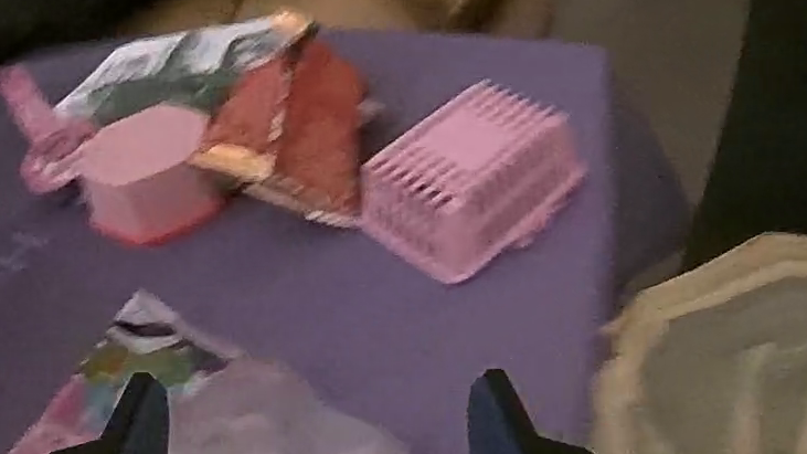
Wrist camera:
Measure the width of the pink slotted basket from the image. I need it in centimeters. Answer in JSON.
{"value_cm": 6.1}
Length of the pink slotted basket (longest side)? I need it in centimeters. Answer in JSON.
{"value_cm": 8.7}
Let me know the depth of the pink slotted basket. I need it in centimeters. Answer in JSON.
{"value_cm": 24.1}
